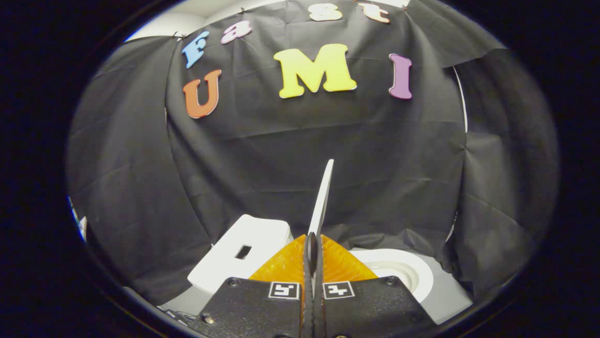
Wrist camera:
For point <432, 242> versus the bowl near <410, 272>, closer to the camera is the bowl near <410, 272>.
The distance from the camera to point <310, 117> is 856 mm.
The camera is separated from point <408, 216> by 937 mm.
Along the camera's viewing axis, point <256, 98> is 863 mm out.
